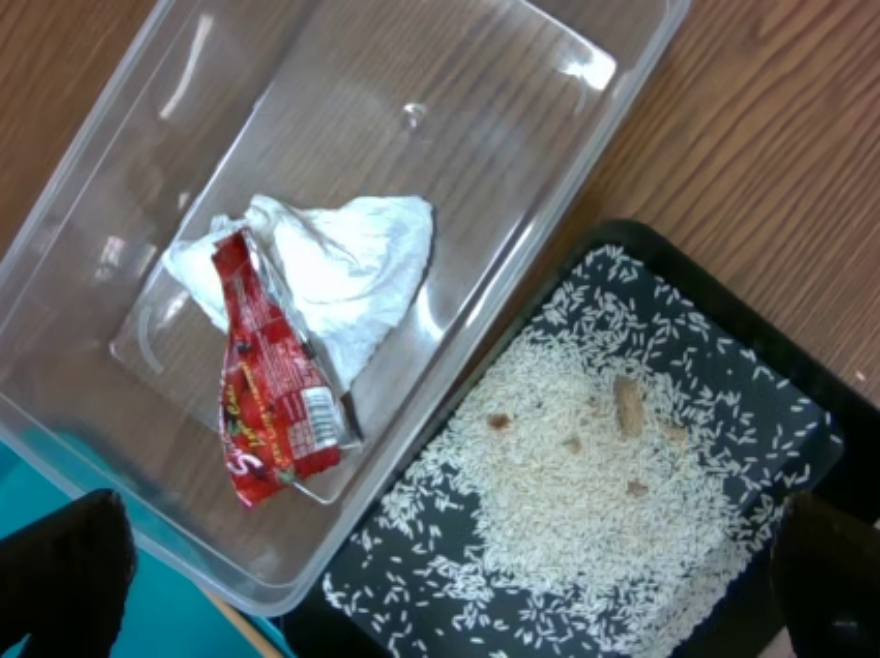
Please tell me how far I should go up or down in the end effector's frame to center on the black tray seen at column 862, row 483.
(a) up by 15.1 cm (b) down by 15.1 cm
(b) down by 15.1 cm
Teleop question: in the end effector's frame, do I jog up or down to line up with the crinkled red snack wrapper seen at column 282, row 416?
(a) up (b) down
(b) down
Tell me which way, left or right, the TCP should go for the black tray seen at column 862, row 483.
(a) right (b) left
(a) right
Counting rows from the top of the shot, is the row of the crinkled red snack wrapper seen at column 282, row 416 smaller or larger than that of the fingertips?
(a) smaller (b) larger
(a) smaller
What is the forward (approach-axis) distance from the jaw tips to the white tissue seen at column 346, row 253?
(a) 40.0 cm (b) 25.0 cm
(b) 25.0 cm
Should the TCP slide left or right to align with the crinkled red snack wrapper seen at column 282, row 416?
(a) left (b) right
(a) left
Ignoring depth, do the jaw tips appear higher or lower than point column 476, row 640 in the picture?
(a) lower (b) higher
(b) higher
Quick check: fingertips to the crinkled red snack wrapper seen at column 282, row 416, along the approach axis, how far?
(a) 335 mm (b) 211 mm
(b) 211 mm
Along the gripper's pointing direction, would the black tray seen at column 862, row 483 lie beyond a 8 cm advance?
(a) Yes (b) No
(a) Yes
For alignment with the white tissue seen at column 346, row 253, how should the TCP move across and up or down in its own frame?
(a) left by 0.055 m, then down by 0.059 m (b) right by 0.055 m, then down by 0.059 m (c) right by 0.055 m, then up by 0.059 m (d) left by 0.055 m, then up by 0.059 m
(a) left by 0.055 m, then down by 0.059 m
